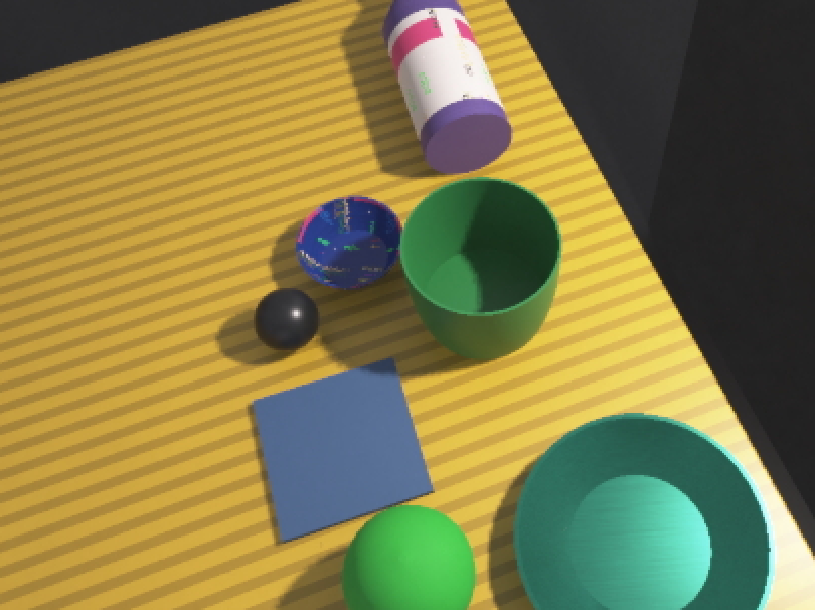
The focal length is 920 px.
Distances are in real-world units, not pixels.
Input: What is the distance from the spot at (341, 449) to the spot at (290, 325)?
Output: roughly 9 centimeters
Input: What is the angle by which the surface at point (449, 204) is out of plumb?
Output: roughly 1 degree
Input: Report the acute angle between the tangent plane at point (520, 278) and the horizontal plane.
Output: roughly 0 degrees
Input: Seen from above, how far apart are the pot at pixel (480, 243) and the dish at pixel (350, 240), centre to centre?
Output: roughly 10 centimeters
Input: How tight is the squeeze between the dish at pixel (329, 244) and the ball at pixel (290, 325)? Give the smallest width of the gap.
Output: roughly 1 centimeter
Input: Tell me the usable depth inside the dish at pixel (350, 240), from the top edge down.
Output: roughly 2 centimeters
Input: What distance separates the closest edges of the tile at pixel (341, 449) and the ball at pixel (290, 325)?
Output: roughly 2 centimeters
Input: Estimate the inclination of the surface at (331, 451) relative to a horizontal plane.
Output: roughly 0 degrees
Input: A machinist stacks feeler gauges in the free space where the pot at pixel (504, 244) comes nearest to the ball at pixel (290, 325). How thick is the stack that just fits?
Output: roughly 6 centimeters
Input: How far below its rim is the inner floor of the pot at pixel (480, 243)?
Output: roughly 7 centimeters
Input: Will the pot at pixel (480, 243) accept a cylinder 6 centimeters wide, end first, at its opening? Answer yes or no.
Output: yes
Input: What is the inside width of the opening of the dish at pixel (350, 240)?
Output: roughly 7 centimeters
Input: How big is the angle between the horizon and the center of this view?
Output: roughly 61 degrees
